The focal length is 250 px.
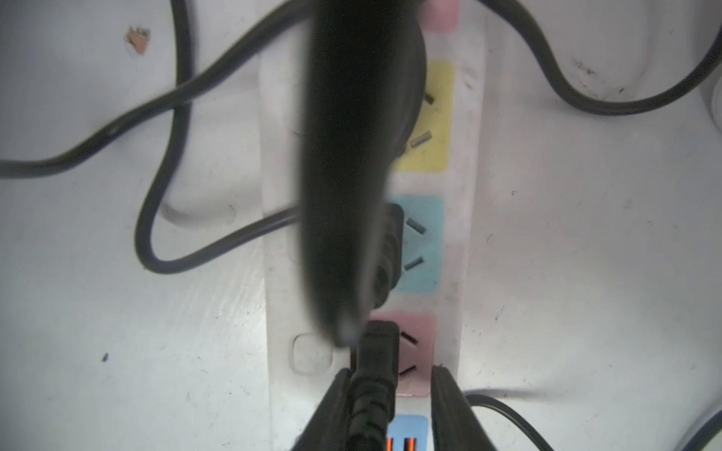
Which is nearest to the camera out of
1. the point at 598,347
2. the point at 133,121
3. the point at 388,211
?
the point at 388,211

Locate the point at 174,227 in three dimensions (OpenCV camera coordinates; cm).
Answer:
(-9.5, -0.3, 12.0)

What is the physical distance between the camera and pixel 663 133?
122 millimetres

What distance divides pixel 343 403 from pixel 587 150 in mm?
150

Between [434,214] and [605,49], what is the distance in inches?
4.40

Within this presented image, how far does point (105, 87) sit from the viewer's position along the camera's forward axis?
11.1 centimetres

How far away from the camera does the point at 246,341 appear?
0.427 ft

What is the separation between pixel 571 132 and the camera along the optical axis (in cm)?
12.1

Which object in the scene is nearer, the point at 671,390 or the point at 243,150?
the point at 243,150

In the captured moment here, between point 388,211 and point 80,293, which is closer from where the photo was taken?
point 388,211

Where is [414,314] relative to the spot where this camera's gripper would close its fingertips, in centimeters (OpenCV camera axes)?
(1.2, -2.0, 0.8)

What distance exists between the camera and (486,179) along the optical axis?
0.403 ft

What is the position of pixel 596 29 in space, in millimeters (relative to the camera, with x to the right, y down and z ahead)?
(101, -87, 114)

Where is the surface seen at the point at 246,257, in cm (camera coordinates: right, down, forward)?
(-6.2, 1.1, 12.3)

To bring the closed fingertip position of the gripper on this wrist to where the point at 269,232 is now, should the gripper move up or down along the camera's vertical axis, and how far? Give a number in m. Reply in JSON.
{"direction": "up", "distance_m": 0.051}

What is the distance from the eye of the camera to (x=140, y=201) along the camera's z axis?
0.389 feet

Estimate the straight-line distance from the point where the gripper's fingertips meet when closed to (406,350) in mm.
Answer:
14

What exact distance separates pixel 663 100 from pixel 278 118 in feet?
0.55

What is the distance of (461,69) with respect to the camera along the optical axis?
0.09m

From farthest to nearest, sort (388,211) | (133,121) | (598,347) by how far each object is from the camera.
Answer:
1. (598,347)
2. (133,121)
3. (388,211)

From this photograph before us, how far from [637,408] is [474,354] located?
0.333 feet

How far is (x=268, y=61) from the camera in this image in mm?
87

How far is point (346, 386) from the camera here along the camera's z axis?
8.5cm

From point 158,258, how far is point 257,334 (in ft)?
0.19

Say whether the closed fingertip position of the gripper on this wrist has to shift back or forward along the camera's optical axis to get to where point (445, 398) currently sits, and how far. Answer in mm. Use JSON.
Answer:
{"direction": "back", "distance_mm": 21}

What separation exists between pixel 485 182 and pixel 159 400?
20.0cm

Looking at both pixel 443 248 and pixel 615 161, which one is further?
pixel 615 161
